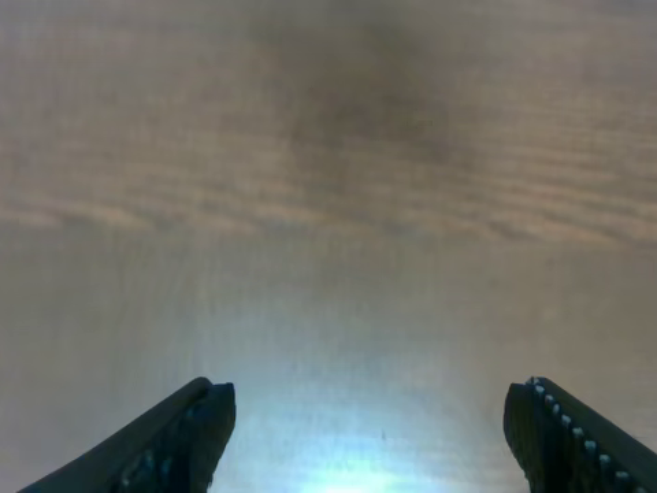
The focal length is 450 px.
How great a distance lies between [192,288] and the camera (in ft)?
1.05

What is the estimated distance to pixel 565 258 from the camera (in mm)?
324

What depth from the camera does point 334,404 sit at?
314 mm

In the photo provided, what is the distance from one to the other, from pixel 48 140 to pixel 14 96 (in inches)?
1.55

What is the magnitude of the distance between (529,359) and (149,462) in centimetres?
30.7

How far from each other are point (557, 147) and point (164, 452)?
0.35 metres

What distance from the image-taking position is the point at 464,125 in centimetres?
33.3

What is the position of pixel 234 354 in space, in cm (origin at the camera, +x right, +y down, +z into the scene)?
(-6.4, 7.5, 31.7)

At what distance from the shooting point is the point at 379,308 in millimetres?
320

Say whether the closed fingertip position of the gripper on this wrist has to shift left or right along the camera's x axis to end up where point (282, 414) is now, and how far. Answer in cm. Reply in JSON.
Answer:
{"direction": "left", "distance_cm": 4.0}

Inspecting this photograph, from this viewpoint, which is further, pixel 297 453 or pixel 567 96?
pixel 567 96

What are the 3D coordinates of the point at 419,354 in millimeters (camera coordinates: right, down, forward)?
(66, 78, 317)

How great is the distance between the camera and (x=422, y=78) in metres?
0.34

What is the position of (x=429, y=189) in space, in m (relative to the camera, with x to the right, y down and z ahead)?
(0.076, -0.043, 0.328)

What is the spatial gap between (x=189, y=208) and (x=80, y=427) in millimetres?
163

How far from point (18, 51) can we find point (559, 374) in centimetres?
45.6

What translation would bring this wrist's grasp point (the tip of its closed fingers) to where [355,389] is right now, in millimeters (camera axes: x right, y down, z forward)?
(11, 68, 220)

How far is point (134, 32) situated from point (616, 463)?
382mm

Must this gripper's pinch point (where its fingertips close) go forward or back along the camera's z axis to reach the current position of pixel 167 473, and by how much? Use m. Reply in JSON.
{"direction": "back", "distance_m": 0.017}

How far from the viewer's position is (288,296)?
1.052 ft

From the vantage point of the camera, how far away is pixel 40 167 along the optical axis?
0.33 metres

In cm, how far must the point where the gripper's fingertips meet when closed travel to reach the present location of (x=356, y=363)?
22.7

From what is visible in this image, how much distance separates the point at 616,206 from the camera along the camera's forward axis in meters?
0.33

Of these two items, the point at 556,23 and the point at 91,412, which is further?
the point at 556,23
